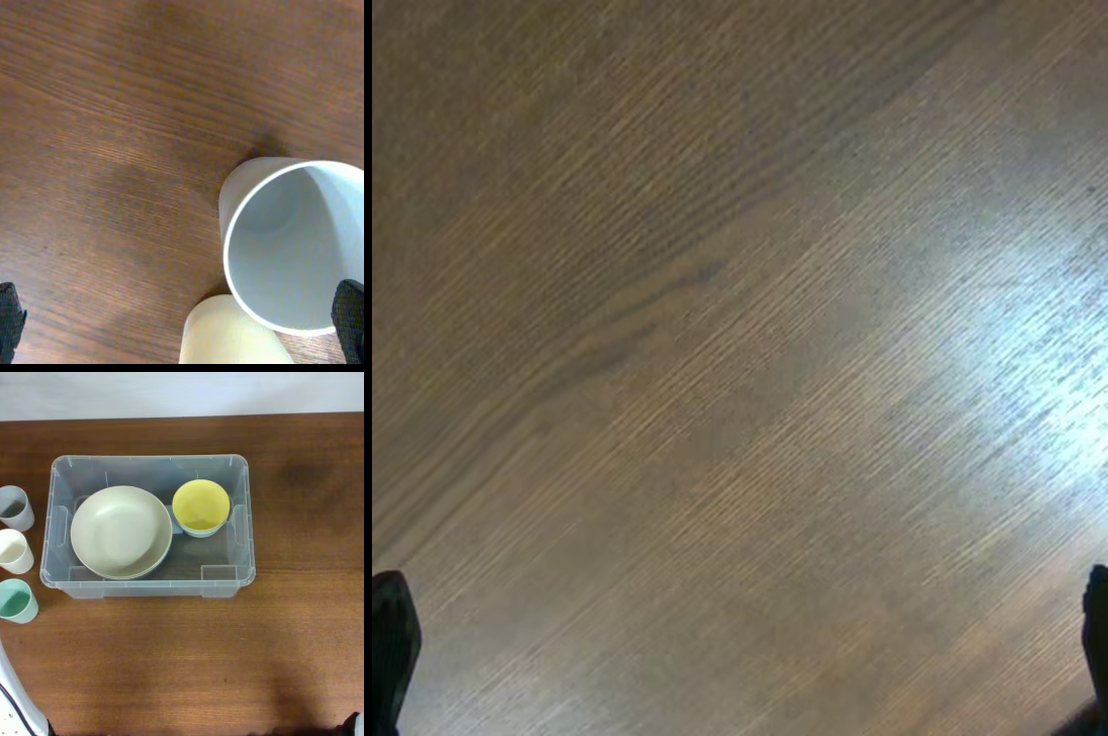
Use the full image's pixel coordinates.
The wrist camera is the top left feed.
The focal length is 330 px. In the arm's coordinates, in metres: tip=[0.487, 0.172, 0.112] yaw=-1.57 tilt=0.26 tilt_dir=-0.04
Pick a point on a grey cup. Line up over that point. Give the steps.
Grey cup: at (312, 243)
Where the gripper would land: (177, 196)
Offset right in the picture ≈ 0.080 m
Offset up in the picture ≈ -0.021 m
Picture right, in the arm's axes = (cos(yaw), sin(yaw)) = (cos(-1.57), sin(-1.57)) = (0.001, -1.000)
Picture up, in the arm's axes = (-sin(yaw), cos(yaw)) = (1.000, 0.001)
Move = offset right * picture right + offset up * picture up = 0.080 * (0.001, -1.000) + (-0.021) * (1.000, 0.001) = (-0.021, -0.080) m
Target = tip + move = (0.487, 0.172) + (-0.021, -0.080) = (0.466, 0.092) m
Distance to move = sqrt((-0.021)^2 + (-0.080)^2) = 0.083 m
Lined up before the move (within 0.02 m)? 0.083 >= 0.02, so no
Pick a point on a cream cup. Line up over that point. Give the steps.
Cream cup: at (231, 334)
Where the gripper would land: (177, 196)
Offset right in the picture ≈ 0.029 m
Offset up in the picture ≈ -0.065 m
Picture right, in the arm's axes = (cos(yaw), sin(yaw)) = (cos(-1.57), sin(-1.57)) = (0.001, -1.000)
Picture up, in the arm's axes = (-sin(yaw), cos(yaw)) = (1.000, 0.001)
Move = offset right * picture right + offset up * picture up = 0.029 * (0.001, -1.000) + (-0.065) * (1.000, 0.001) = (-0.065, -0.029) m
Target = tip + move = (0.487, 0.172) + (-0.065, -0.029) = (0.422, 0.143) m
Distance to move = sqrt((-0.065)^2 + (-0.029)^2) = 0.071 m
Lined up before the move (within 0.02 m)? 0.071 >= 0.02, so no
